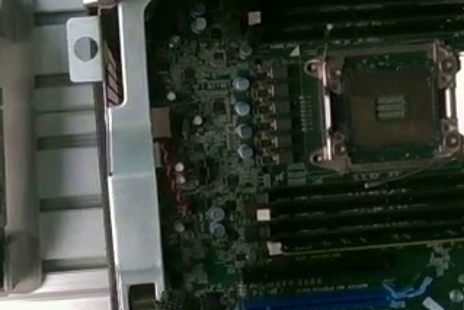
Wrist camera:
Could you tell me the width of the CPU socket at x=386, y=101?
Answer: 8.3 cm.
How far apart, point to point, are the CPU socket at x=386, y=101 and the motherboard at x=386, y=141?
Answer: 2.5 cm.
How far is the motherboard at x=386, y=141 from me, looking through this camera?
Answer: 35.2 cm.
